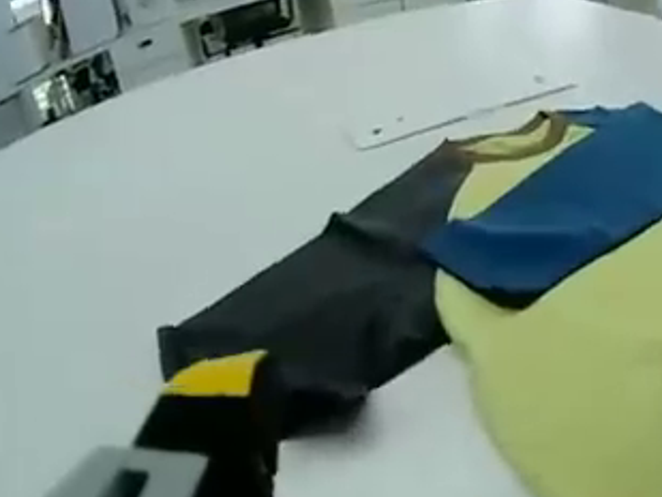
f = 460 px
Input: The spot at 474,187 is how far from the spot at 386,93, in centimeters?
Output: approx. 27.0 cm
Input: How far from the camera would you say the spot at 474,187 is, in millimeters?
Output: approx. 355 mm
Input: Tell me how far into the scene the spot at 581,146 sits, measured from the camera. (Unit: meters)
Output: approx. 0.356 m
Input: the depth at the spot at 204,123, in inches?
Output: approx. 24.8 in
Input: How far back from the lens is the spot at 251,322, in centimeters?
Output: approx. 29.9 cm
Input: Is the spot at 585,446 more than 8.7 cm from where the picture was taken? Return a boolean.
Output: true
